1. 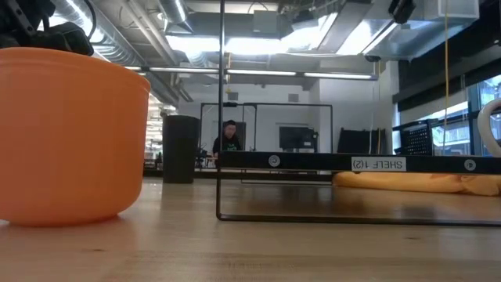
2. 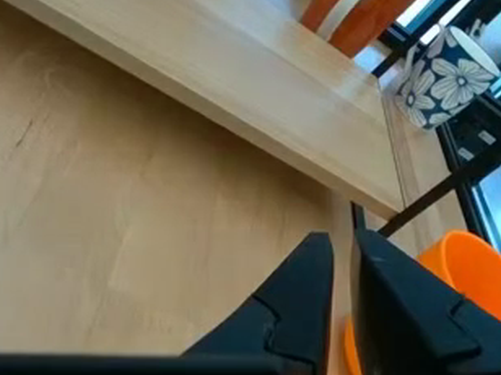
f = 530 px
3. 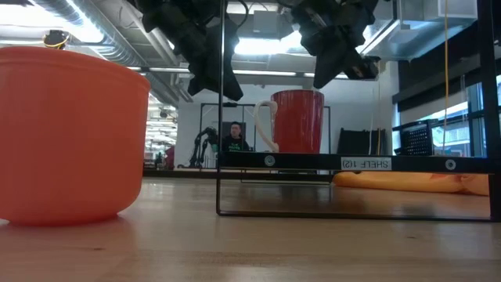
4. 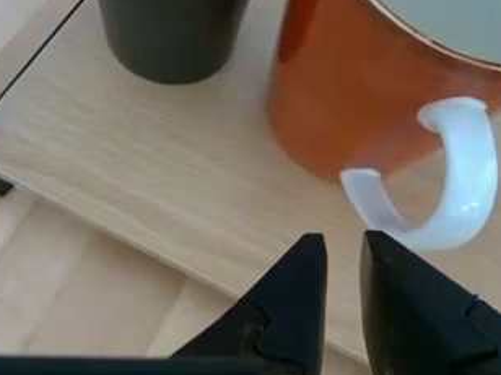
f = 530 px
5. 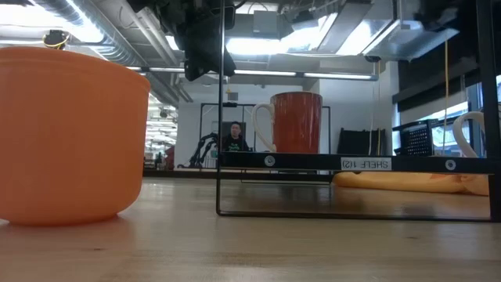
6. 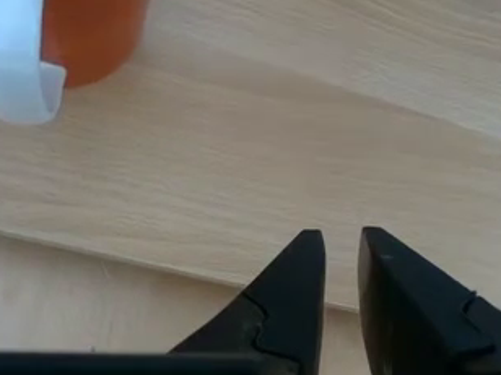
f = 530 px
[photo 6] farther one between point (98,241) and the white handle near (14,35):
Point (98,241)
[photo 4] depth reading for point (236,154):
23.7 cm
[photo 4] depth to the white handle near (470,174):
11.4 cm
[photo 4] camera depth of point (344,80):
15.1 cm
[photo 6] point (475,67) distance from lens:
30.0 cm
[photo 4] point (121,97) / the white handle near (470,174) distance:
16.5 cm
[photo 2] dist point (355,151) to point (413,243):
11.6 cm
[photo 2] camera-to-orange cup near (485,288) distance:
30.7 cm
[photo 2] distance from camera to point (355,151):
38.8 cm
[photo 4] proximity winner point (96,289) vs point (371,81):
Point (371,81)
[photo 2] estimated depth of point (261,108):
34.8 cm
